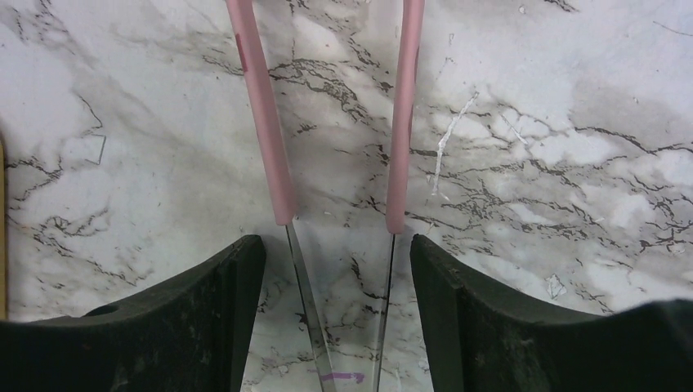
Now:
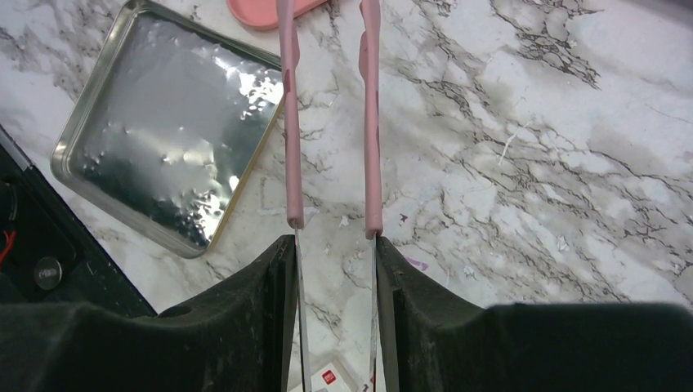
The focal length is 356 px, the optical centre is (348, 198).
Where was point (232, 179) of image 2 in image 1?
out of view
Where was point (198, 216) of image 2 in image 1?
out of view
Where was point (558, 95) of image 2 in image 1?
[508, 39]
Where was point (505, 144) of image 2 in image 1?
[436, 152]
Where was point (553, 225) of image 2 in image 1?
[538, 264]
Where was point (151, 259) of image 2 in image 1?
out of view
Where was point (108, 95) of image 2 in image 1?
out of view
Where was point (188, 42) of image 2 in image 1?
out of view
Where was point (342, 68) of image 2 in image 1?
[92, 79]
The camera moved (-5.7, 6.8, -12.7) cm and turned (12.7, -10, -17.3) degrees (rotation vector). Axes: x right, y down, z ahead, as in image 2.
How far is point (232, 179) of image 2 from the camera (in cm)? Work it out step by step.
Same point in image 1: out of view, so can't triangulate
Depth by eye ≈ 30.0 cm
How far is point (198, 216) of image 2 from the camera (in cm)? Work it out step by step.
Same point in image 1: out of view, so can't triangulate
Depth by eye ≈ 30.4 cm
